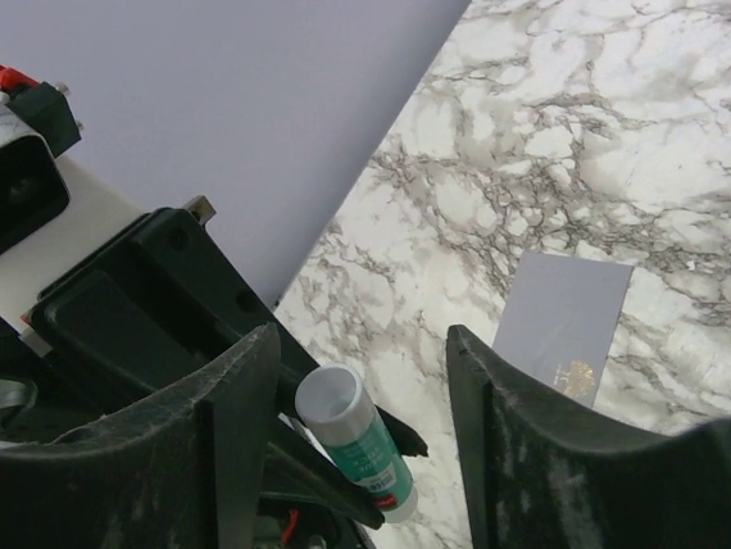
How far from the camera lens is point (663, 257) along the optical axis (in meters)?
0.418

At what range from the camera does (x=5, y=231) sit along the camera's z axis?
162 millimetres

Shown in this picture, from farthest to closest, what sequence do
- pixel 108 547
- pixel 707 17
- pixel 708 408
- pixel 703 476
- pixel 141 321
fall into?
pixel 707 17 → pixel 708 408 → pixel 141 321 → pixel 108 547 → pixel 703 476

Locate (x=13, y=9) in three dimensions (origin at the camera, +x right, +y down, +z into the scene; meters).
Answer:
(-0.357, -0.269, 0.513)

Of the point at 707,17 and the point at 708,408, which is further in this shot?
the point at 707,17

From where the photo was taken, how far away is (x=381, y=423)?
5.93 inches

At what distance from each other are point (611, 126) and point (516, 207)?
0.400 feet

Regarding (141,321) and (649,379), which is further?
(649,379)

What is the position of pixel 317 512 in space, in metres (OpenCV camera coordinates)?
(-0.056, 0.277, 0.587)

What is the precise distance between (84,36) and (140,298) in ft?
1.695

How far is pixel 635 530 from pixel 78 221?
0.187 m

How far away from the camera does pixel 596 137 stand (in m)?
0.499

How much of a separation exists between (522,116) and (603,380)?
0.317 metres

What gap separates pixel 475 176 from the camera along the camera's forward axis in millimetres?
598

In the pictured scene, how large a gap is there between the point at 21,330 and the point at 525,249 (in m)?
0.449

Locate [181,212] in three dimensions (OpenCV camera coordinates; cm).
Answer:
(-6.4, -2.2, 17.7)

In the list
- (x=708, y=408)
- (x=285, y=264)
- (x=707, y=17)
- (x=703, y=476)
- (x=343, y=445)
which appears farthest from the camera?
(x=285, y=264)

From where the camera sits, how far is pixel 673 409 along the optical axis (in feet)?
1.239

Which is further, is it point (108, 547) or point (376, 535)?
point (376, 535)

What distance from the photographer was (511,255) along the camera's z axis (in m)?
0.526

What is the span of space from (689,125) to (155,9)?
57.4 centimetres

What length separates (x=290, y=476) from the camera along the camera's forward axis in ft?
0.553

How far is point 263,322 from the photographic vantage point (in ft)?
0.599
